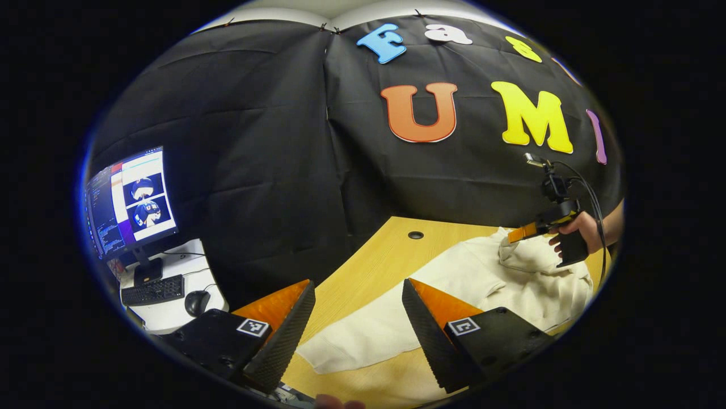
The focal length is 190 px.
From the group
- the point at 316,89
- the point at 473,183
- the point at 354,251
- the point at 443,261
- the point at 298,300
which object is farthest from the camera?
the point at 354,251

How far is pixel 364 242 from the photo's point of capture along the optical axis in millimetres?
892

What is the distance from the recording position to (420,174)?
0.656 m

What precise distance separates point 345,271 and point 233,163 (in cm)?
61.0

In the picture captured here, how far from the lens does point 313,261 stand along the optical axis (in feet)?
2.614

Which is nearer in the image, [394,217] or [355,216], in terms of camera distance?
[394,217]

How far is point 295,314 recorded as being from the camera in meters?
0.087

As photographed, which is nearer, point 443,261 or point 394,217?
point 443,261

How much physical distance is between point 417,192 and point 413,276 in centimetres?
42.4

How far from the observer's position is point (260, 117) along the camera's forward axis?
0.570 metres

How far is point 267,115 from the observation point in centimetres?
58.2

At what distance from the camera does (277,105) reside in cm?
59.2

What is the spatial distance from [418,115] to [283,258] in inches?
34.55

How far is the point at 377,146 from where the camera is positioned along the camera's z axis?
27.42 inches

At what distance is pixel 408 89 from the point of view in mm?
568

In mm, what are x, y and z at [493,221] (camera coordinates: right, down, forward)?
(502, 61, 563)

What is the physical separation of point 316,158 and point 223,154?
1.311 feet

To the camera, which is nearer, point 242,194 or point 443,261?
point 443,261

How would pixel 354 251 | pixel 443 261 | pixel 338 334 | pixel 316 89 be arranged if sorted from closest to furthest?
1. pixel 338 334
2. pixel 443 261
3. pixel 316 89
4. pixel 354 251

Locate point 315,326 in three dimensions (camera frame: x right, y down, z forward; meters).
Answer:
(-0.085, 0.241, 0.252)

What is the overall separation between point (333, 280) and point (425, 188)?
0.503 metres

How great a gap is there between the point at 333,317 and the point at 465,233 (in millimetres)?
495

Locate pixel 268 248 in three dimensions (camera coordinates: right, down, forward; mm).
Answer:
(-402, 198, 685)
